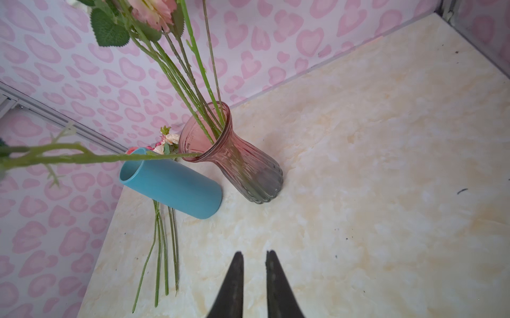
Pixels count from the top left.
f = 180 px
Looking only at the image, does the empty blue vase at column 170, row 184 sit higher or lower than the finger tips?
higher
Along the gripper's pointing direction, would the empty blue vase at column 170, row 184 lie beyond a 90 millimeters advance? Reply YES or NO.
YES
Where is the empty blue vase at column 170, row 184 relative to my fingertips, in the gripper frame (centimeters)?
15.7 centimeters left, 11.0 centimeters down, 23.0 centimeters forward
